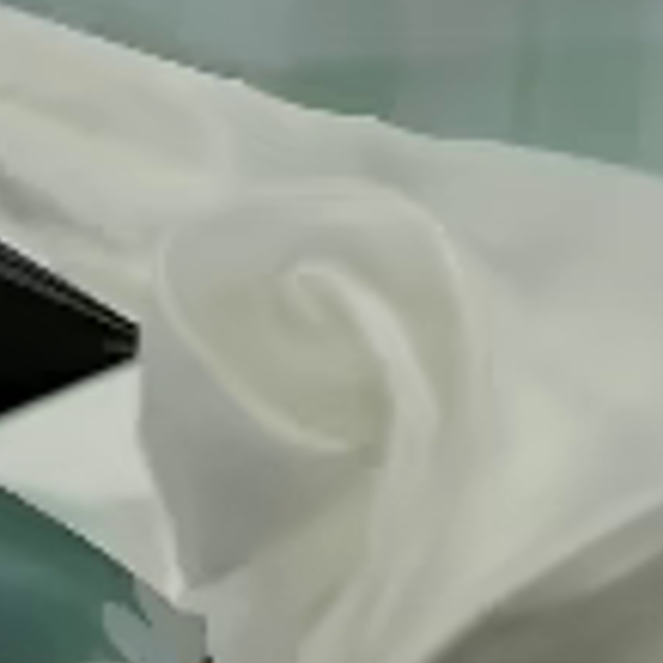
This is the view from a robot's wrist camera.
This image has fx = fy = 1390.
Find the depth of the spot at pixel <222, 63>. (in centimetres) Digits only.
47.0
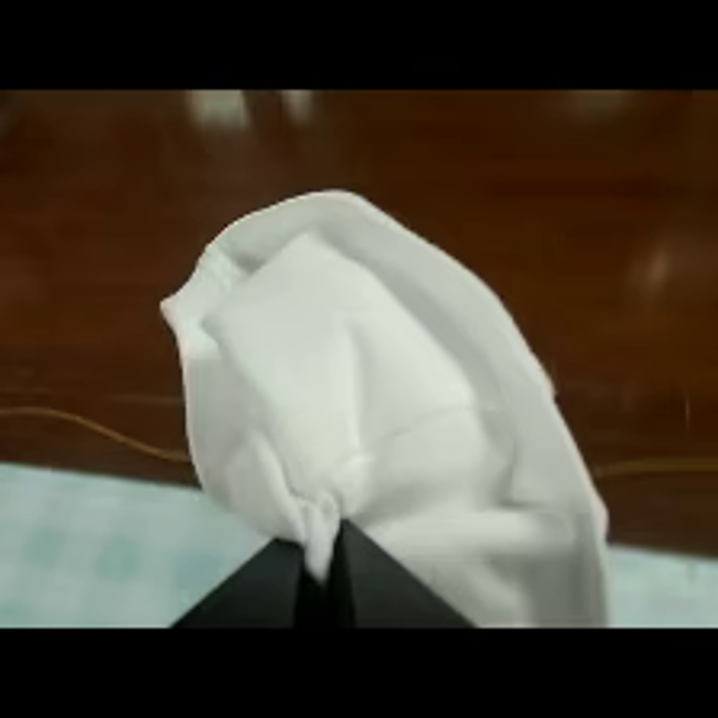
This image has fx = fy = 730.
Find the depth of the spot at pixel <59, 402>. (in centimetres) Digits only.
69.4
